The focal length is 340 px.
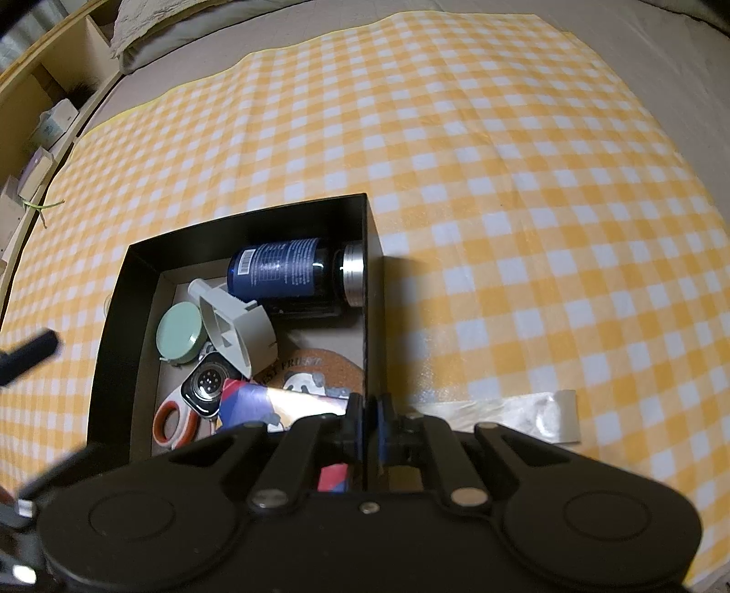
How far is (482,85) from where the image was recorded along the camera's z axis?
299 millimetres

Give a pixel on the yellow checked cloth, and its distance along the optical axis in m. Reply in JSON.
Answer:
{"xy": [502, 182], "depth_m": 0.249}

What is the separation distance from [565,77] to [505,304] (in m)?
0.332

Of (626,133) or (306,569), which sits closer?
(306,569)

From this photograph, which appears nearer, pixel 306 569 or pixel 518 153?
pixel 306 569

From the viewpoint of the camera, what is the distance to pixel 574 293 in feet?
0.676

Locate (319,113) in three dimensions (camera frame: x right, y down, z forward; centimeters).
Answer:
(-6.0, -22.7, 33.0)

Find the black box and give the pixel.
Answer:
(372, 255)

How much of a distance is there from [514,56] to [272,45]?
1.363 ft

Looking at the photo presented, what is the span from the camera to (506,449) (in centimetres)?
7.2

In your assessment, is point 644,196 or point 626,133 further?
point 626,133

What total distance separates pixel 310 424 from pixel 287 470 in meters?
0.023

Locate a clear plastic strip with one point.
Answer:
[515, 415]

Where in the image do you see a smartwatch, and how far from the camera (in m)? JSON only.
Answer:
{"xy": [205, 383], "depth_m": 0.215}

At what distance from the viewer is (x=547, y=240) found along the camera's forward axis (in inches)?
8.82

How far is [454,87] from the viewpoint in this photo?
11.94 inches

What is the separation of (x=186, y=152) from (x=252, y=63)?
0.664 ft

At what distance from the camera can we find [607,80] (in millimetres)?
284

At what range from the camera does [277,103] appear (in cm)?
36.0

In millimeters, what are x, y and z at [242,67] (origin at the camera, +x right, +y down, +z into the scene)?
(-211, -404, 413)

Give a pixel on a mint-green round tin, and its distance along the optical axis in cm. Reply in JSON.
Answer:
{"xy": [180, 335], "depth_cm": 23.7}

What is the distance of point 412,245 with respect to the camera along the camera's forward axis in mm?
243

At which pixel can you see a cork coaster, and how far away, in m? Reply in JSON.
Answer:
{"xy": [319, 369], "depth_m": 0.213}
